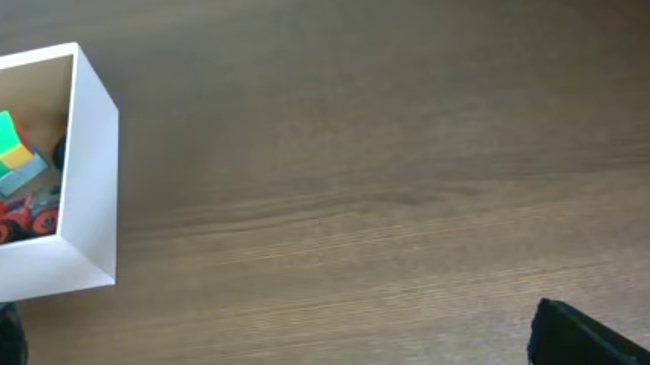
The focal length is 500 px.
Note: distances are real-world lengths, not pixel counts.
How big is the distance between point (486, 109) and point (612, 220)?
0.137 m

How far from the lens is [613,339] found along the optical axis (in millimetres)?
82

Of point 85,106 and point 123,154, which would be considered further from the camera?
point 123,154

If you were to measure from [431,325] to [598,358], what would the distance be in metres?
0.321

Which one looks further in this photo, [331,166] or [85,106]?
[331,166]

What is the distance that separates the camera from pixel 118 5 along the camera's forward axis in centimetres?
57.2

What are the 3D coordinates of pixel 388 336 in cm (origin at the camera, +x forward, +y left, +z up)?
(38.7, -4.6, -11.4)

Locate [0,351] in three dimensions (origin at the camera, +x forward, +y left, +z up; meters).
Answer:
(0.084, 0.058, -0.030)

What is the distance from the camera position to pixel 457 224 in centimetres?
43.0

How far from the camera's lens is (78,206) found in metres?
0.354

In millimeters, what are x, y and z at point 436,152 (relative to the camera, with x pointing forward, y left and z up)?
(462, -98, 28)

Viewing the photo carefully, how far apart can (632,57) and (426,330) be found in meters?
0.341

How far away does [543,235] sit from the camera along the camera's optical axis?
423 mm

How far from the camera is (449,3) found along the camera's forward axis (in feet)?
1.809

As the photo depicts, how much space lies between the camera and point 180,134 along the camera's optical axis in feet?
1.569

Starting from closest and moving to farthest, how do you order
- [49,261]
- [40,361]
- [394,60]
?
[49,261]
[40,361]
[394,60]

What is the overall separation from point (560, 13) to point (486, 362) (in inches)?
14.54

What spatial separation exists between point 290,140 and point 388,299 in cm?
17.0

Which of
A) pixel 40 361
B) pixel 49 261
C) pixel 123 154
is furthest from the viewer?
pixel 123 154

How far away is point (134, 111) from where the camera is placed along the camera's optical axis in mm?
493

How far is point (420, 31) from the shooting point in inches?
20.99

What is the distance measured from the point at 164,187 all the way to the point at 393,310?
0.226 metres
